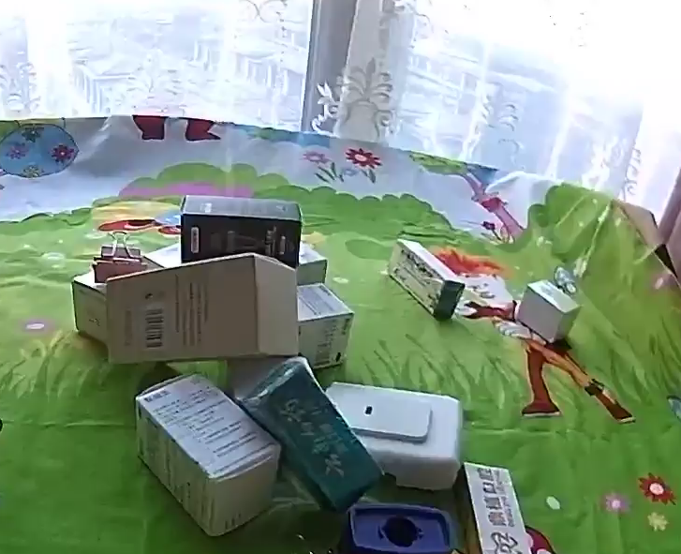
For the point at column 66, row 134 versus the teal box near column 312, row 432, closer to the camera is the teal box near column 312, row 432.
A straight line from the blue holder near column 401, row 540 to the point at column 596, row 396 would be 26.6 cm long.
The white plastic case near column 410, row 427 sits 30.6 cm from the camera.
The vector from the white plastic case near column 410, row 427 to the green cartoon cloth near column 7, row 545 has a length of 21.6 cm.
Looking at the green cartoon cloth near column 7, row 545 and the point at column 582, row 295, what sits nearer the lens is the green cartoon cloth near column 7, row 545.
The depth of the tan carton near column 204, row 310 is 29.0 cm.
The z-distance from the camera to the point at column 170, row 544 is 23.5 cm.
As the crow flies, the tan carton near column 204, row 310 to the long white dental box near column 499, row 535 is 19.0 cm.
